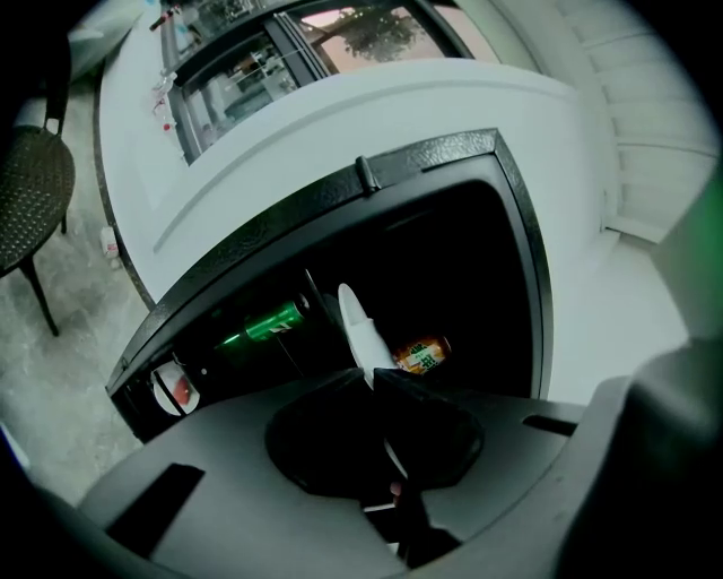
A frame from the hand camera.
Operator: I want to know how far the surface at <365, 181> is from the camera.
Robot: Looks like 8.1 cm.
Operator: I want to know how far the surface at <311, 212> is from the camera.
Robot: Looks like 8.3 cm.
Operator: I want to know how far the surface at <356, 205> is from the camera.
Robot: Looks like 8.3 cm.
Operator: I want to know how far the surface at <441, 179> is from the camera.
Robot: Looks like 8.3 cm.
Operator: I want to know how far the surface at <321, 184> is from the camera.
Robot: Looks like 8.1 cm.
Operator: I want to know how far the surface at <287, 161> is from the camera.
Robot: Looks like 34.2 cm.
